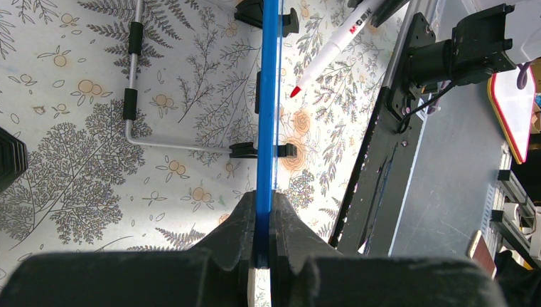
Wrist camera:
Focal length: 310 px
Find the real distance, not the image one, between the spot at [92, 111] and the spot at [132, 233]. No need to be exact.
Approximately 4 inches.
Need depth of the spot at [92, 111] from the camera. No need to be exact.
Approximately 10 inches.
What depth does the camera see the spot at [132, 233] at? No need to be exact.
Approximately 10 inches.
What is the depth value of the spot at [82, 191]? No need to be exact.
Approximately 10 inches.
Roughly how far is the spot at [427, 92] from the spot at [56, 275] in the actual scene? No need to be exact.
Approximately 24 inches.
How far from the spot at [82, 191] is the spot at [16, 55]? No need to be exact.
Approximately 4 inches.
In this picture, how far from the camera is the spot at [16, 55]? No need to be exact.
Approximately 9 inches.
